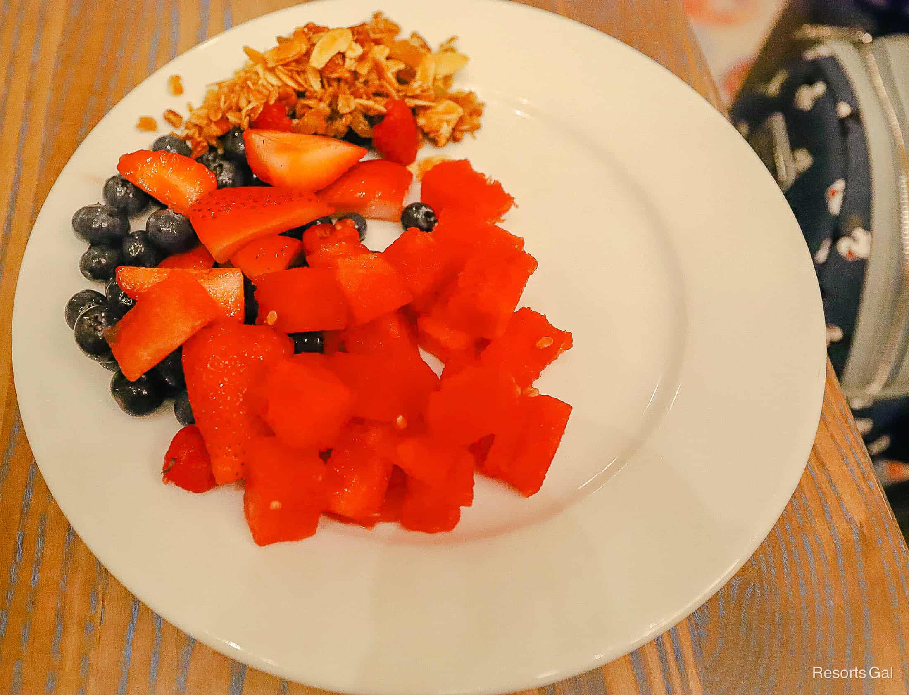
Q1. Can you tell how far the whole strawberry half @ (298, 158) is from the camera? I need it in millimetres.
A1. roughly 242 mm

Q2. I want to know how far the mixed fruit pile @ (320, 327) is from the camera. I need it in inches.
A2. roughly 8.2 in

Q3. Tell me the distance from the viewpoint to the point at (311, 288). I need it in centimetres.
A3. roughly 20.5 cm

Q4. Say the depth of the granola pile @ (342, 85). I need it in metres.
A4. roughly 0.260 m

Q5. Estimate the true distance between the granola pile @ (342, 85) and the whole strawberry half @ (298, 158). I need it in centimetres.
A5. roughly 3.6 cm

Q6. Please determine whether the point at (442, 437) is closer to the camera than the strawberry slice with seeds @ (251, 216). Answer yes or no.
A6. yes

